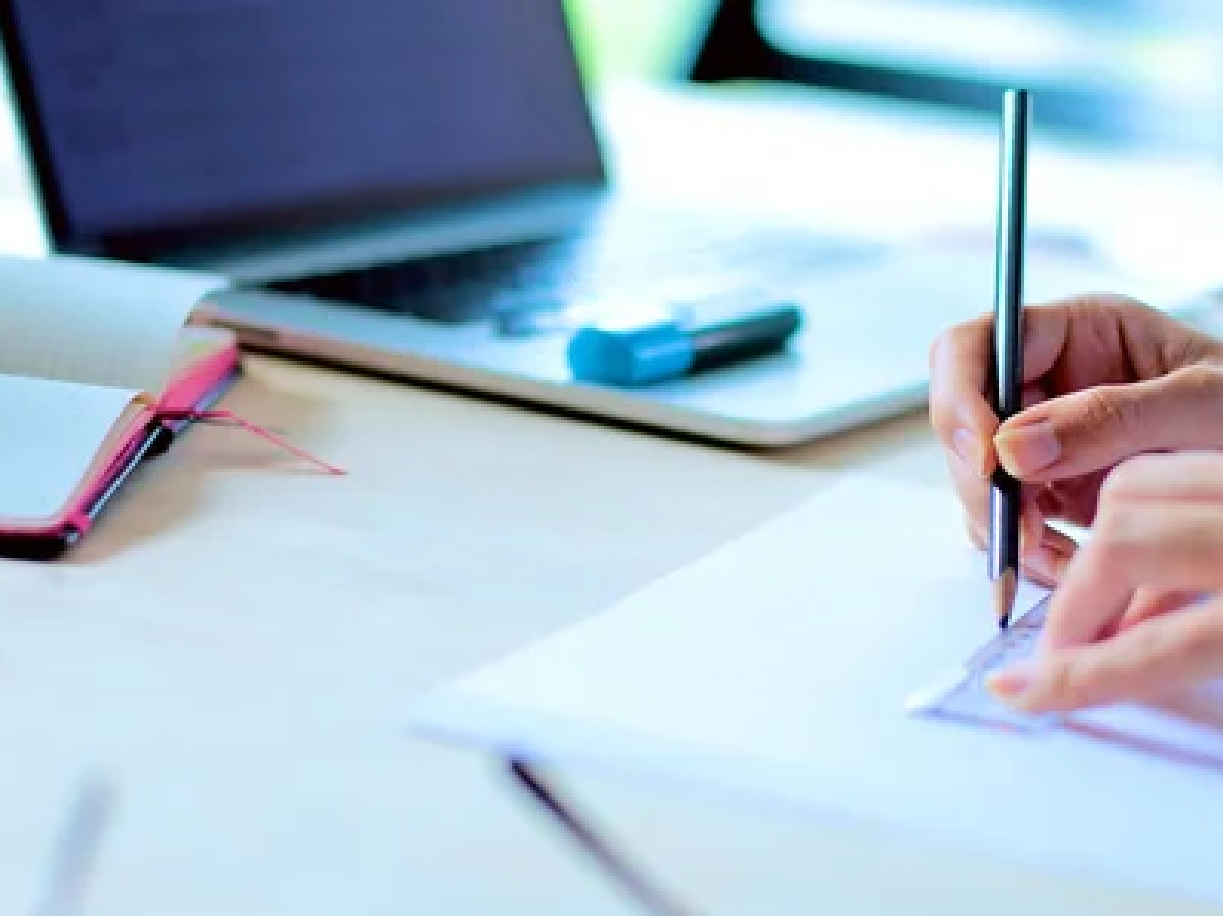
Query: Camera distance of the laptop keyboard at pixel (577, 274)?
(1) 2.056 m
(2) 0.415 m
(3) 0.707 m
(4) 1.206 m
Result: 4
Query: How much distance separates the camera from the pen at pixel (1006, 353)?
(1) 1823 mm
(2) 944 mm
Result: 2
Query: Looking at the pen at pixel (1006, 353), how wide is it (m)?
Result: 0.006 m
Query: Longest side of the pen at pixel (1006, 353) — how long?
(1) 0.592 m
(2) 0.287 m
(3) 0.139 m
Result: 3
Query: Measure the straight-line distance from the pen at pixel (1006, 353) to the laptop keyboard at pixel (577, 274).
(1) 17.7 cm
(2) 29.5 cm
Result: 2
